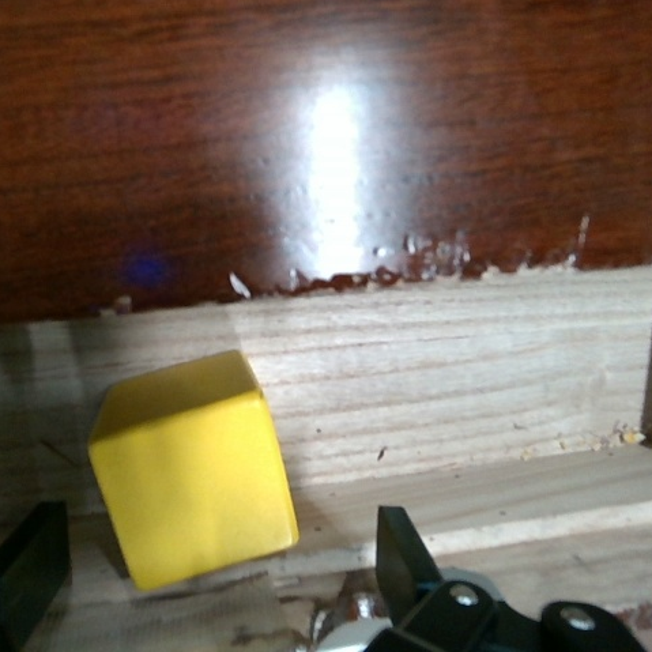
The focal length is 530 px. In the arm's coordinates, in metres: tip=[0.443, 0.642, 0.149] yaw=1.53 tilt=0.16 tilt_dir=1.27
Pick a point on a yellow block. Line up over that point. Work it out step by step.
Yellow block: pixel (189, 468)
Where the gripper would land: (227, 519)
Error right in the picture ≈ -0.011 m
Error up in the picture ≈ 0.026 m
Picture right, in the arm's axes = (cos(yaw), sin(yaw)) = (cos(1.53), sin(1.53)) = (0.041, 0.999)
Picture up, in the arm's axes = (-sin(yaw), cos(yaw)) = (-0.999, 0.041)
Move = error right · picture right + error up · picture up = -0.011 · (0.041, 0.999) + 0.026 · (-0.999, 0.041) = (-0.026, -0.010) m
Target = tip + move = (0.443, 0.642) + (-0.026, -0.010) = (0.417, 0.632) m
Length of the move = √((-0.026)² + (-0.010)²) = 0.028 m
Lined up before the move (within 0.02 m)? 0.028 ≥ 0.02, so no
